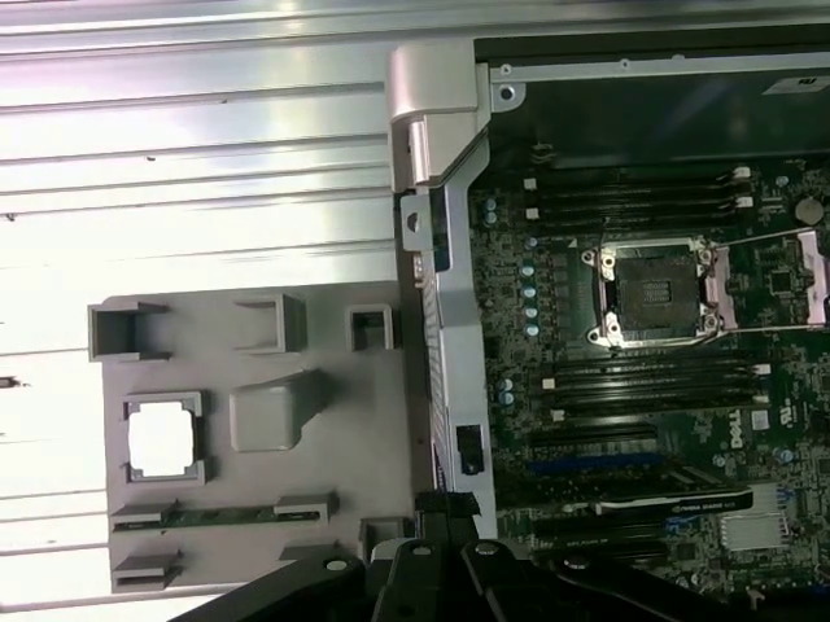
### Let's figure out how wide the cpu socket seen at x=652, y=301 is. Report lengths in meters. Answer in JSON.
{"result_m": 0.079}

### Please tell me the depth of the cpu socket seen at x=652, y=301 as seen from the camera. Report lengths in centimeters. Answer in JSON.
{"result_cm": 35.9}

